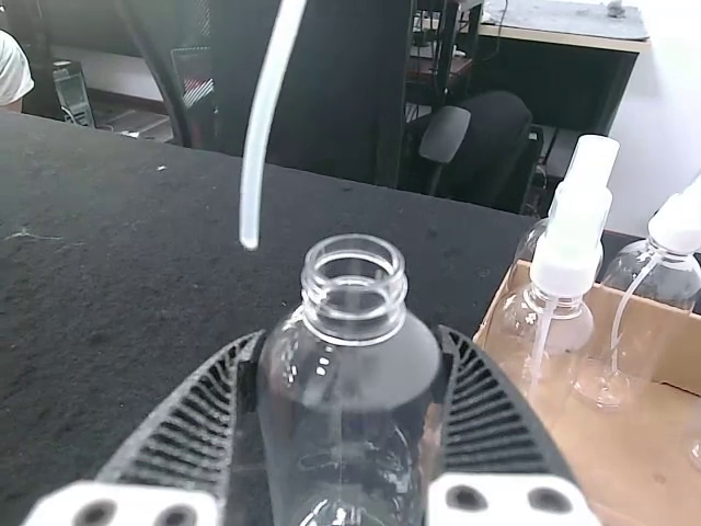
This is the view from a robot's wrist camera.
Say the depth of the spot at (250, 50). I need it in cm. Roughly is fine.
70
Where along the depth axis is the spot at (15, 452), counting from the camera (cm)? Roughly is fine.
23
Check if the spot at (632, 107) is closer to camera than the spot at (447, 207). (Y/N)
N
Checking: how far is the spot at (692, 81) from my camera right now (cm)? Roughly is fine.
133
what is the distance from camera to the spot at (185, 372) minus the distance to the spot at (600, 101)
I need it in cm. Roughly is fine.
-105
